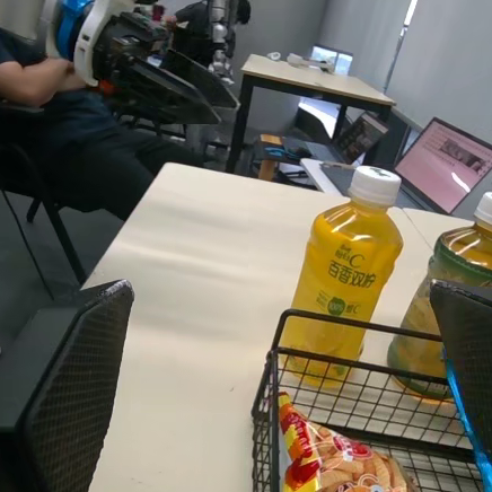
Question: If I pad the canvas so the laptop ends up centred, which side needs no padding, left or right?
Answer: left

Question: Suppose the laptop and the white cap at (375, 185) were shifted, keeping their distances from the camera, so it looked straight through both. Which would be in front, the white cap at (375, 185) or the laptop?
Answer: the white cap

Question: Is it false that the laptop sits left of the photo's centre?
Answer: yes

